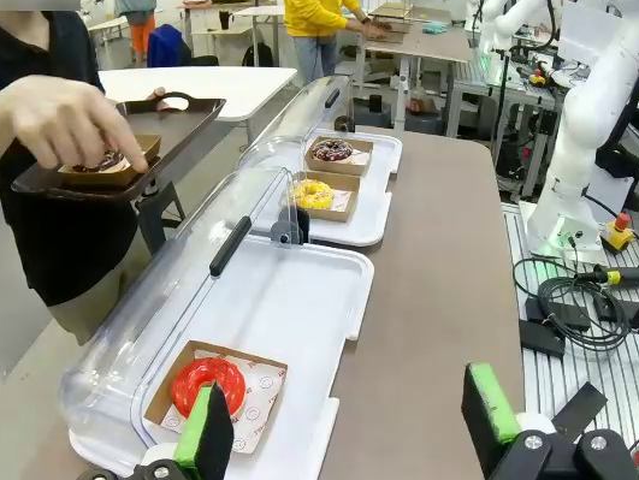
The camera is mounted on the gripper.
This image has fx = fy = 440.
How far away from the viewer does the point at [75, 303] sit (cm)? Reply in plain English. Maybe 69.2 cm.
Next, the distance between the point at [401, 189] and the point at [520, 430]. (Unit: cm) Reply in plain English. Around 90.4 cm, point to point.
Which is farther away in this picture, the point at [89, 273] or the point at [72, 462]? Reply in plain English. The point at [89, 273] is more distant.
Which would the camera see as farther away: the point at [401, 189] or the point at [520, 430]? Reply in plain English. Farther: the point at [401, 189]
